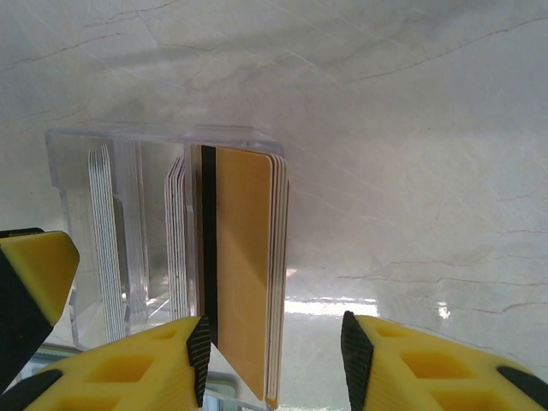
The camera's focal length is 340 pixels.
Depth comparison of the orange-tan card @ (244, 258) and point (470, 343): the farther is point (470, 343).
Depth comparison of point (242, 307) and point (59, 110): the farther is point (59, 110).
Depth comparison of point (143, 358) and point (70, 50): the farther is point (70, 50).
